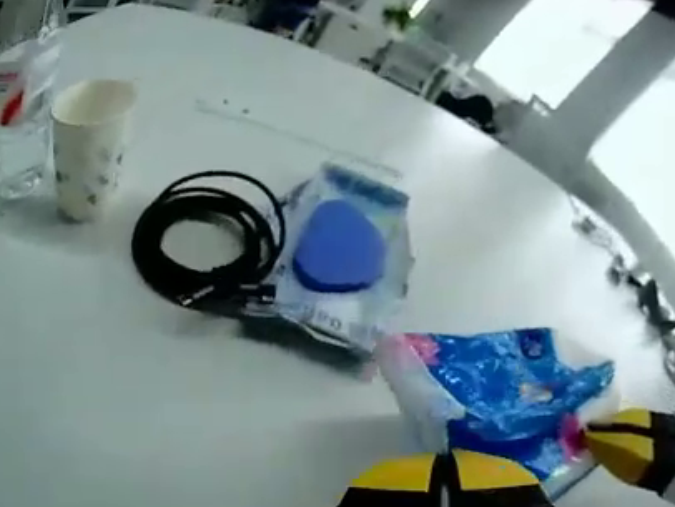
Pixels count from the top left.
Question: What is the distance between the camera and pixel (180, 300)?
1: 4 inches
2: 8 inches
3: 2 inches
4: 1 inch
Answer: 2

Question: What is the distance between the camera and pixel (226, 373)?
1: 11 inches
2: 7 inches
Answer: 2

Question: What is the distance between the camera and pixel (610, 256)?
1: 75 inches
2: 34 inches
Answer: 2

